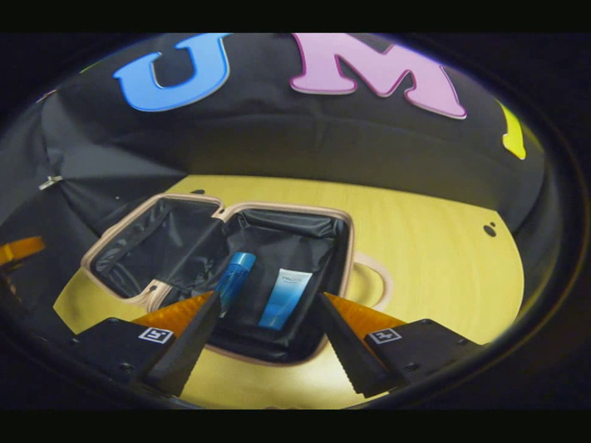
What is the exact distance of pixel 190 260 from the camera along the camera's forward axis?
0.801ft

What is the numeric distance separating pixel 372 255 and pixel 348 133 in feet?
0.914

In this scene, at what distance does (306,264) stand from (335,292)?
9.7 centimetres

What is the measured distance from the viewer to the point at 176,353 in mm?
55

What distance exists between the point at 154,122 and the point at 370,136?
1.746ft

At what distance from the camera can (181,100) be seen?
309mm

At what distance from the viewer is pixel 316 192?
0.480 metres

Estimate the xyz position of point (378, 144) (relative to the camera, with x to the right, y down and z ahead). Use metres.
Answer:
(0.188, -0.188, 0.371)

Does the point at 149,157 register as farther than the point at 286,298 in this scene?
Yes

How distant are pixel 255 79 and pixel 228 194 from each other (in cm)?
32.6

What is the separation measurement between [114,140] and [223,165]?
1.265 feet

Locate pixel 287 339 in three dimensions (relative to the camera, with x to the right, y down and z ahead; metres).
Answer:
(-0.004, 0.170, 0.209)

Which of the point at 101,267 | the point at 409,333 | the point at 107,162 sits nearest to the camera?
the point at 409,333

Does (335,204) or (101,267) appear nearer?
(101,267)

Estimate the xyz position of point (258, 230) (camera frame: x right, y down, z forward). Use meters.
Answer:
(-0.069, 0.019, 0.365)

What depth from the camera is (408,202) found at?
0.455m

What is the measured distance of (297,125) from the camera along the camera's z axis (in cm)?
36.7

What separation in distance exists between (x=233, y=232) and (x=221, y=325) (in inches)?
7.30

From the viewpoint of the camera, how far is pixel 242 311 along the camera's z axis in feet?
0.806

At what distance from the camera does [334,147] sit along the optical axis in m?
0.403

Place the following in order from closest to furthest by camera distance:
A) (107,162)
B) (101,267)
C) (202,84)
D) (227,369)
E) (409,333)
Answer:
1. (409,333)
2. (227,369)
3. (101,267)
4. (202,84)
5. (107,162)

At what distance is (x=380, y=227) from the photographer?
0.388m
